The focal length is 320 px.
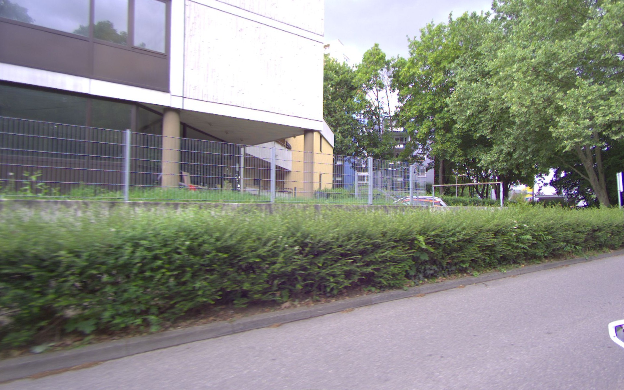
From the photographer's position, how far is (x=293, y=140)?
842 inches

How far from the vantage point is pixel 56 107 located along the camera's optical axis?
836cm

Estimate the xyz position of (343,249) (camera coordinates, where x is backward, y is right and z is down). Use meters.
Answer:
(-4.56, 0.41, 0.72)

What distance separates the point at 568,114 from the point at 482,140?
15.2 meters

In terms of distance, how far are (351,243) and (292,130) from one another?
23.3 ft

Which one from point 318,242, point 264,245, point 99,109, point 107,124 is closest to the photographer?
point 264,245

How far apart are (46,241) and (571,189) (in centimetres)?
3854

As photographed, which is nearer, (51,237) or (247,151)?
(51,237)

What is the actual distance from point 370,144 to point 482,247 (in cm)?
3313

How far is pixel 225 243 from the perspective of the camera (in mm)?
3569

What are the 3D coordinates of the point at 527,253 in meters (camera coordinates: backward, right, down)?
(-7.57, 5.05, 1.28)

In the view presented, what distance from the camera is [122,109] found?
8.46m

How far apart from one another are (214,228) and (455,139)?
31.6 meters

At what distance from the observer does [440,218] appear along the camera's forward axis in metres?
5.45

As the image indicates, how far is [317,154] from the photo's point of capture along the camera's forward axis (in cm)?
2269

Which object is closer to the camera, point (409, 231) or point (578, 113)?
point (409, 231)

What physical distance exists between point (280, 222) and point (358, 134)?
32780mm

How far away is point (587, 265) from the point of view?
24.2 feet

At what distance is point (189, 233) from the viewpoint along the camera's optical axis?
352 centimetres

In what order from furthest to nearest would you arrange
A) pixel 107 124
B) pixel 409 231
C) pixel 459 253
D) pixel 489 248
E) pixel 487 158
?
1. pixel 487 158
2. pixel 107 124
3. pixel 489 248
4. pixel 459 253
5. pixel 409 231

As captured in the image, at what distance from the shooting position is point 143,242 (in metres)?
3.21

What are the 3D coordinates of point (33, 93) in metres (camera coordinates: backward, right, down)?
(-7.29, -6.39, -2.27)

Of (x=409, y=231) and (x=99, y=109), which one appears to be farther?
(x=99, y=109)
